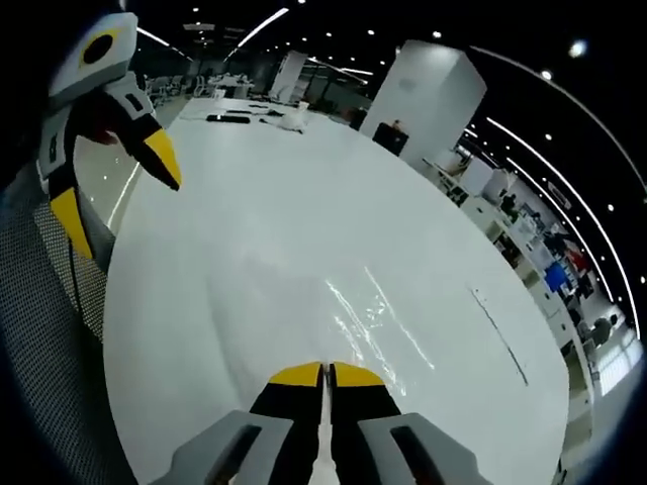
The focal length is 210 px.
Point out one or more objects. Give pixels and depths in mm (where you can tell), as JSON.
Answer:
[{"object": "clear film", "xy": [366, 325]}, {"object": "white table", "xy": [303, 232], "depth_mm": 303}]

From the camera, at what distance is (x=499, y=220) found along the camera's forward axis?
167.3cm

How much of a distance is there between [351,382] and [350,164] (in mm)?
661

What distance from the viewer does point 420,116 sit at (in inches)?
74.03

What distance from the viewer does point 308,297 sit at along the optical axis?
0.229 meters

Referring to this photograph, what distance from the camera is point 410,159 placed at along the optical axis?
2254 mm

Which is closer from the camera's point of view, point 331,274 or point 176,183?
point 176,183

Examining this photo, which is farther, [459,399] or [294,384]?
[459,399]

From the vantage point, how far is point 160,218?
21.7cm

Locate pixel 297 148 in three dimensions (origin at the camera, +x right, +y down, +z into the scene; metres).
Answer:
(-0.080, -0.332, 0.574)

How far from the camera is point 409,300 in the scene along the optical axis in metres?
0.286

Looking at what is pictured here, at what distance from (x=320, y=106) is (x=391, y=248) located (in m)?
5.788

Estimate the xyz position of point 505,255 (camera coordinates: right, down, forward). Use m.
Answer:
(3.672, -0.076, 3.160)

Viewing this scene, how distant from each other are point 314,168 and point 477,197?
6.988ft

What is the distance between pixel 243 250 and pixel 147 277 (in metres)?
0.119

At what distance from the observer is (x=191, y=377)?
0.127 m

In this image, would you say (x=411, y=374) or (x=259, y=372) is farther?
(x=411, y=374)

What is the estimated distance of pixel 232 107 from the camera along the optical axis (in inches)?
30.27
